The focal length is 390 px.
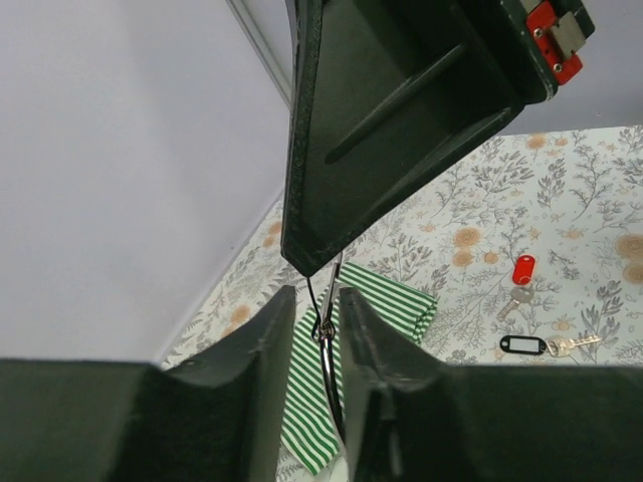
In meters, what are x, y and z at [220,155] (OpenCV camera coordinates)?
(-0.217, -0.192, 0.820)

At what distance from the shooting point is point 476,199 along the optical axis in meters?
0.633

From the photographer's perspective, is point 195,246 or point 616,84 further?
point 195,246

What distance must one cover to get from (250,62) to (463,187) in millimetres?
537

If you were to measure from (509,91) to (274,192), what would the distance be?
86.7cm

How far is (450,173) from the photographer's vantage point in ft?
2.309

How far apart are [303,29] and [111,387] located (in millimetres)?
99

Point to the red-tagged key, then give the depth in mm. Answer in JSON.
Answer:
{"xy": [521, 271], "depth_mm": 509}

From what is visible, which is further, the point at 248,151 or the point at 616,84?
the point at 248,151

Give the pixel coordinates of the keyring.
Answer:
(328, 336)

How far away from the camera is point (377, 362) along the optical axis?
0.251ft

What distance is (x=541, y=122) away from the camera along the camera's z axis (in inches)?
27.54

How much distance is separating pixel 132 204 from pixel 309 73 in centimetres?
67.5

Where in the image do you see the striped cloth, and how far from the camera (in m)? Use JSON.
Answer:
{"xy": [386, 296], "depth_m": 0.568}

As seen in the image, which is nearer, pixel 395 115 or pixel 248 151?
pixel 395 115

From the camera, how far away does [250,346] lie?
0.281ft

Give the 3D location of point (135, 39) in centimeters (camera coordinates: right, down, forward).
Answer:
(-32.4, -35.6, 66.3)

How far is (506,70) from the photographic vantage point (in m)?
0.103

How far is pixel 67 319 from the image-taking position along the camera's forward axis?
62.6cm

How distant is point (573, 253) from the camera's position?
0.496 meters
